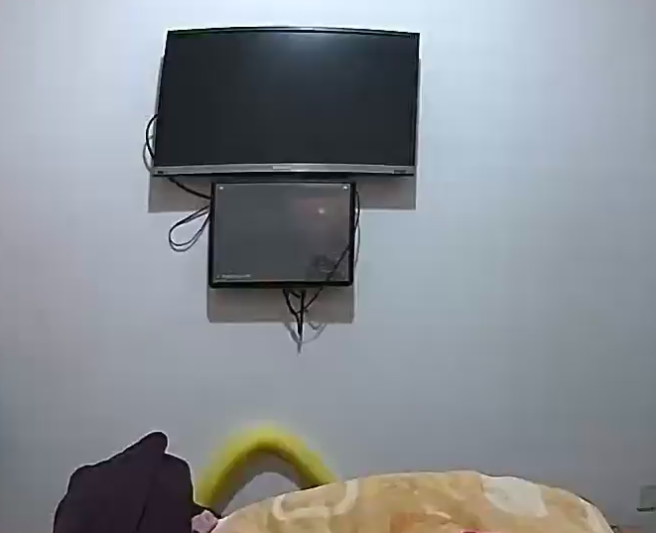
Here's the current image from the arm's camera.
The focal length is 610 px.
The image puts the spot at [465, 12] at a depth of 179 centimetres.
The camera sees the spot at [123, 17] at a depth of 174 centimetres.
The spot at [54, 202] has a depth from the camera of 170 centimetres.
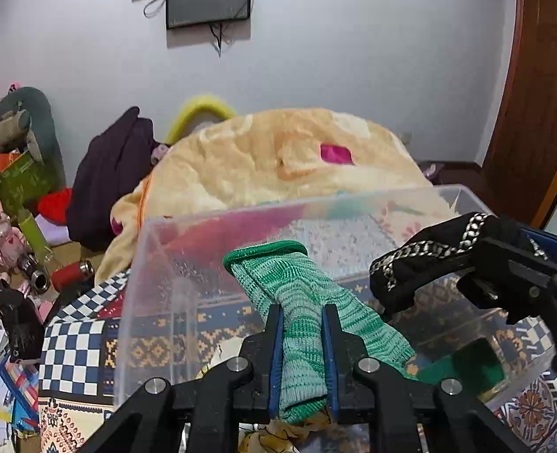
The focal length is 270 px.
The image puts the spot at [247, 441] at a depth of 11 centimetres.
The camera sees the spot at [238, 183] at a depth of 60 centimetres.
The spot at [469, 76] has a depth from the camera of 136 centimetres.
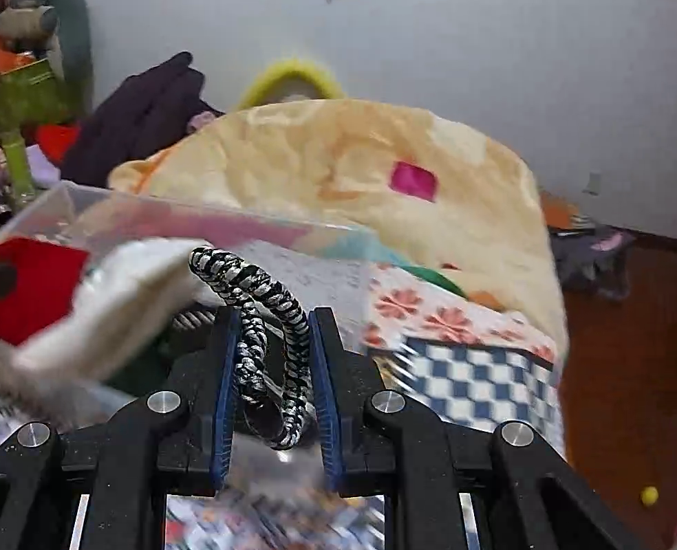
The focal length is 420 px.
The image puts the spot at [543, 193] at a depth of 153 centimetres.
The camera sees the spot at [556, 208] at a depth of 139 centimetres.
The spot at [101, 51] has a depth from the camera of 141 centimetres.
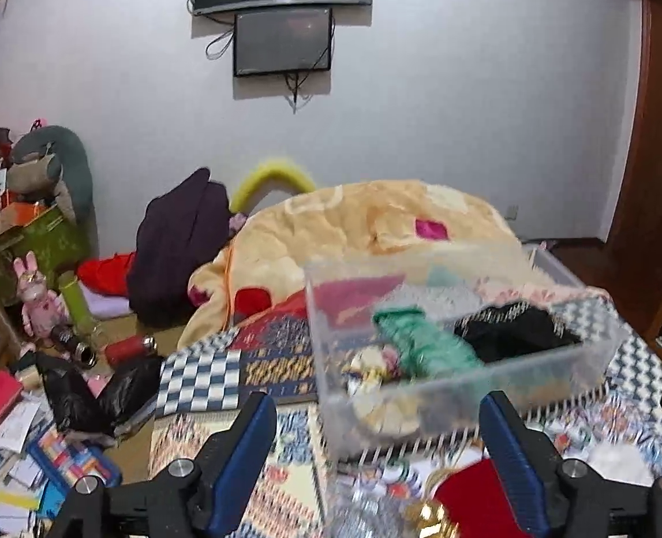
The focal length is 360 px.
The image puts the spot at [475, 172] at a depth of 169 centimetres.
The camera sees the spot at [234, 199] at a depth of 157 centimetres.
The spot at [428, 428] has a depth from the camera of 23 centimetres.
